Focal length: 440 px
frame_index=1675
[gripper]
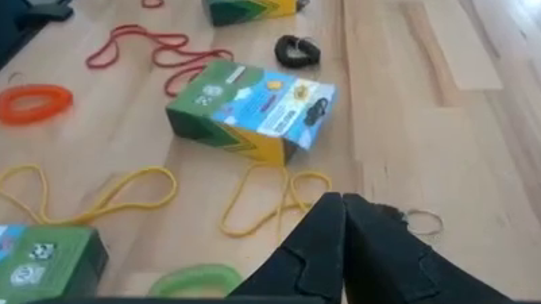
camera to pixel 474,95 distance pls About 14.1 inches.
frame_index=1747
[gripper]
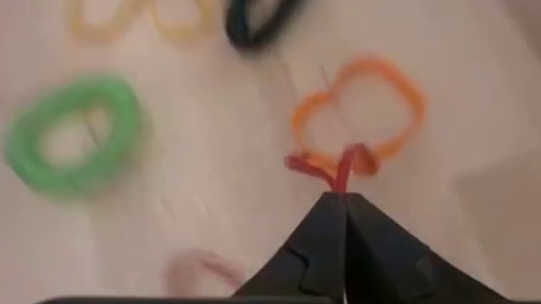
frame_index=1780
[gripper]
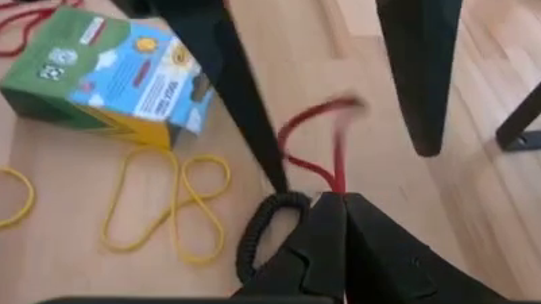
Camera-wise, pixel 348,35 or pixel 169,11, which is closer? Should be pixel 169,11.
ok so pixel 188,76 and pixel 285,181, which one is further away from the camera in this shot Pixel 188,76 lies farther out.
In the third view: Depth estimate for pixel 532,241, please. Pixel 532,241 sits about 10.3 inches away.
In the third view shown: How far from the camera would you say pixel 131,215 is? 9.7 inches from the camera.
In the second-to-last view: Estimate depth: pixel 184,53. Somewhere near 7.7 inches.
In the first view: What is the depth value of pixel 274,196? It's roughly 11.5 inches from the lens.
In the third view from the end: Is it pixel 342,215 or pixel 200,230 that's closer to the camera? I'd say pixel 342,215.
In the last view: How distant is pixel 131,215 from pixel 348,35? About 8.5 inches, straight-line.
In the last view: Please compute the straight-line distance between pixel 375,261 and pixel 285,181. Just about 2.3 inches.
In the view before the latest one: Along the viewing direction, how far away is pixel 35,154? It's roughly 7.1 inches from the lens.
